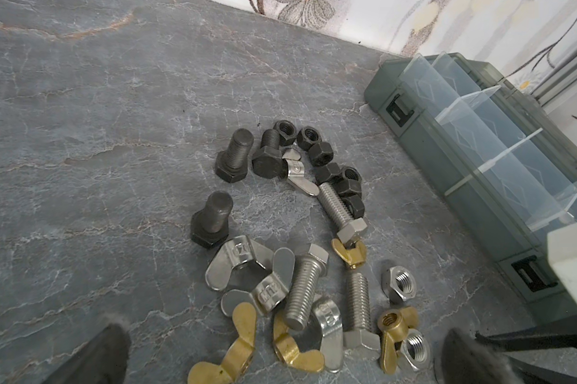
(1) If the silver nut at (412, 359) tows the brass wing nut at (209, 377) behind it, which way is the pair heading in the image, left or right?
A) right
B) left
Solution: A
(2) Nudging the silver nut at (412, 359) so it sits nearer the image's vertical centre line means moving it which way, right or left?
A) right
B) left
Solution: B
